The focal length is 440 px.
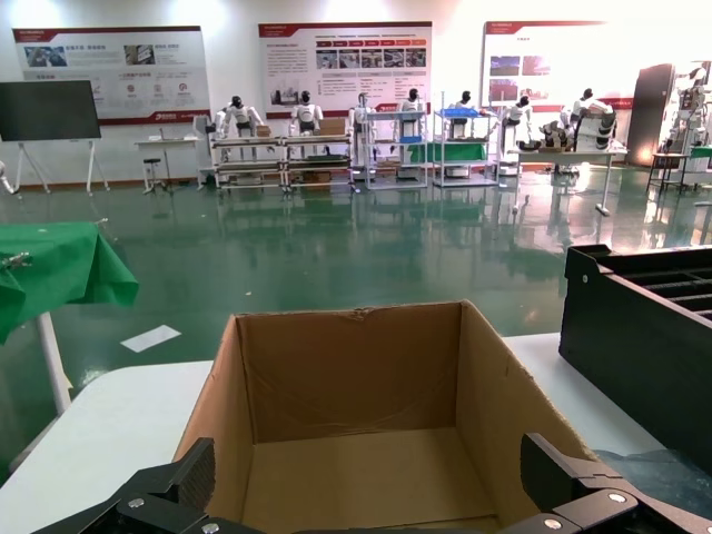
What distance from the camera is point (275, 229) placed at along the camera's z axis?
181.93 inches

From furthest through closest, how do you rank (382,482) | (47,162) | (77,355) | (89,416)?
(47,162)
(77,355)
(89,416)
(382,482)

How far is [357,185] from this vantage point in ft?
21.84

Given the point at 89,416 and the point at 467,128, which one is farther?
the point at 467,128

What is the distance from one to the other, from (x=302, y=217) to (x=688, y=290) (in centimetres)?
467.9

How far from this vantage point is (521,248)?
12.728 ft

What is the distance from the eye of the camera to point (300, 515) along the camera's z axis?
0.39 m

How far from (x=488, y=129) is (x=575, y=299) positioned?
6.23 metres

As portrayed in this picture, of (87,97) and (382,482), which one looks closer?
(382,482)

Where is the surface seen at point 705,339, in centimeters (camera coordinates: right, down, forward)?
(33.4, 7.1, 40.8)

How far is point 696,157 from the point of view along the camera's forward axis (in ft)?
16.34

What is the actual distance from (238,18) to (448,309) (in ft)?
23.04

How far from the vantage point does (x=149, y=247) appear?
4.06 meters

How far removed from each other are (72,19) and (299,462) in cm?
759.1

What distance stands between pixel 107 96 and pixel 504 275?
6031mm

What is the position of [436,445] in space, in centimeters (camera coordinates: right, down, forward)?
(8.9, 19.2, 46.3)

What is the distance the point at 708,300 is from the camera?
0.52 meters

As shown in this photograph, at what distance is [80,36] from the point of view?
233.45 inches

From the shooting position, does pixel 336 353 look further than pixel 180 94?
No

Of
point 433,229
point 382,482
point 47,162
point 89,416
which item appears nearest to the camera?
point 382,482

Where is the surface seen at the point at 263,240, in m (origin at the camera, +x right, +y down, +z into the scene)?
(-0.870, -0.233, 4.233)

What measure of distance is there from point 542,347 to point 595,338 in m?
0.09

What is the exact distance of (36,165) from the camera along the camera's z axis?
6106mm
